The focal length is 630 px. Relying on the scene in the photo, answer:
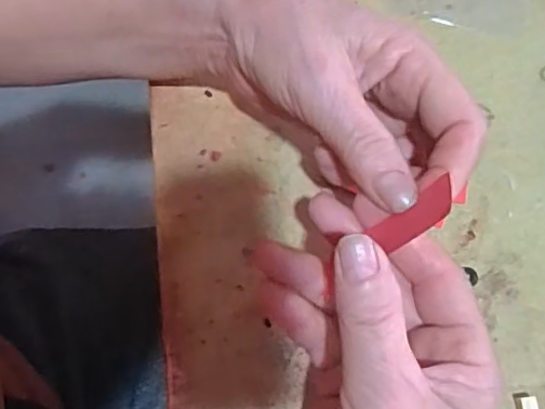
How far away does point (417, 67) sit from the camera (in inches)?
9.61

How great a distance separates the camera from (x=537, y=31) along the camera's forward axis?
1.153ft

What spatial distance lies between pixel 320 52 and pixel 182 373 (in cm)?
15.5

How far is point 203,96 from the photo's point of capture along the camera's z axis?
1.103ft

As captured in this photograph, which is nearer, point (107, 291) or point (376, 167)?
point (376, 167)

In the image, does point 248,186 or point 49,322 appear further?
point 49,322

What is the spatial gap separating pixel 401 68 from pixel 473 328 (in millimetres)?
103

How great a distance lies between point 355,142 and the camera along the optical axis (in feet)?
0.779

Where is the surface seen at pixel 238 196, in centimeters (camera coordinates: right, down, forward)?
(-1.7, -0.4, 31.7)

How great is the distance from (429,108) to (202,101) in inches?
5.35

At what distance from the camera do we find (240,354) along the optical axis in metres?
0.292

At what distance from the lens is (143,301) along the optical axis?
48.9 centimetres

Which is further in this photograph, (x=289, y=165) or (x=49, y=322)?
(x=49, y=322)

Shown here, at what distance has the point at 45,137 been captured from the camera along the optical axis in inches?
44.93

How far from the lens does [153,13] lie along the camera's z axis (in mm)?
279

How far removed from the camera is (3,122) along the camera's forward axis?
3.900ft

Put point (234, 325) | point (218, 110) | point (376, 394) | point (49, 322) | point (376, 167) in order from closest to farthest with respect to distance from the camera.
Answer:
1. point (376, 394)
2. point (376, 167)
3. point (234, 325)
4. point (218, 110)
5. point (49, 322)

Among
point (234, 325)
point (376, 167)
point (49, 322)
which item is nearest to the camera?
point (376, 167)

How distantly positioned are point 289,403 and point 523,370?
0.110 m

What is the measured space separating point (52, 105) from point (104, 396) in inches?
33.08

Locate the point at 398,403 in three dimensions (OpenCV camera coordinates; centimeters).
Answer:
(4.1, 6.4, 20.2)

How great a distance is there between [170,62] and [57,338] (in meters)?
0.251

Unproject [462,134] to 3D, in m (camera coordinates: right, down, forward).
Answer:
(0.072, -0.027, 0.235)
